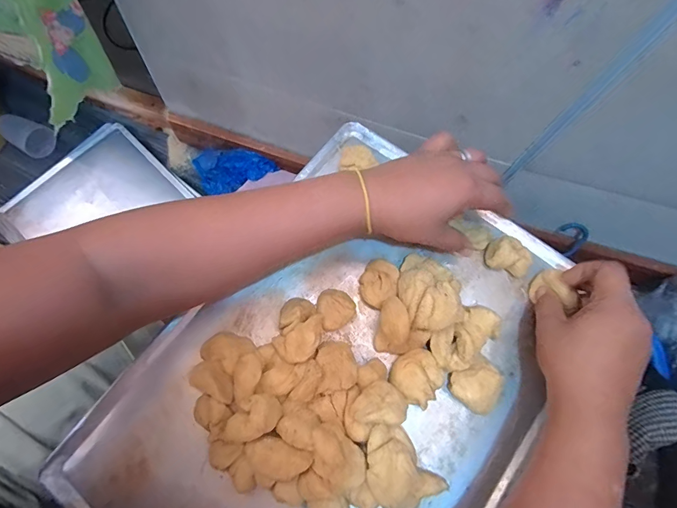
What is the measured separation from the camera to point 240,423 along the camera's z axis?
0.294 m

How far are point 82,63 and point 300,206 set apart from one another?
50.9cm

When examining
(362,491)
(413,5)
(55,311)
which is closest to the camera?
(55,311)

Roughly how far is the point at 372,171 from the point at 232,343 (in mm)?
199

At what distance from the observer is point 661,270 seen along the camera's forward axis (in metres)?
0.756

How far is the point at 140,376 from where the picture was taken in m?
0.344

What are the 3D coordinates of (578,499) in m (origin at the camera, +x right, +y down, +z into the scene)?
(0.149, 0.154, 0.258)

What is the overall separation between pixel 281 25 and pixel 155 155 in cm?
54.3

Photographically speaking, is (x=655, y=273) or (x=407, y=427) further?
(x=655, y=273)

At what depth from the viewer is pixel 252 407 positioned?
11.59 inches

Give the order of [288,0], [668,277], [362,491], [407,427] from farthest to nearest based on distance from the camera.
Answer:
[668,277] → [288,0] → [407,427] → [362,491]

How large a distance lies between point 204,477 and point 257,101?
60.0 cm

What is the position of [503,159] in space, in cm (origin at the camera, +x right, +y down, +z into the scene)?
(24.1, -14.1, 59.7)

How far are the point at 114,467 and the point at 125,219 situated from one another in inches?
8.51

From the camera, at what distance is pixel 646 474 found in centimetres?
74.5

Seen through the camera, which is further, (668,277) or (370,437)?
(668,277)

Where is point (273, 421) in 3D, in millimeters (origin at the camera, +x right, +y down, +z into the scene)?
(-52, 130, 298)

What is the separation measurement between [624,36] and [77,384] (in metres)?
0.647

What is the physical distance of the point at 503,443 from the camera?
1.160 ft

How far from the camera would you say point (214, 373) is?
33.0 centimetres

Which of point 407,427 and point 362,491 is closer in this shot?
point 362,491

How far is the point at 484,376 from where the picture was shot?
356mm

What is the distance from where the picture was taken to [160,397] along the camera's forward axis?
0.338 m
